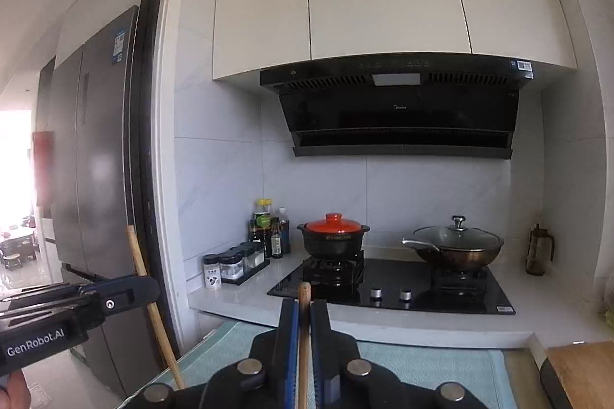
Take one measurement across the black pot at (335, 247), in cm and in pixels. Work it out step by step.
True span ≈ 19.6 cm
Edge pixels: (304, 241), (361, 243)
Apparent span = sqrt((361 - 304)^2 + (243 - 241)^2) = 57 px
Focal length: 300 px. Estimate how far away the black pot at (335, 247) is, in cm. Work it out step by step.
Distance from the camera = focal length * true span / apparent span = 300 * 19.6 / 57 = 103.2 cm
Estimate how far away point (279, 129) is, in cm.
133.6
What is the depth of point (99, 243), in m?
1.014
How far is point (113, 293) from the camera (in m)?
0.153
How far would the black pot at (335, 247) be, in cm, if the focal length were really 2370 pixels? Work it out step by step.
Distance from the camera = focal length * true span / apparent span = 2370 * 19.6 / 57 = 814.9 cm
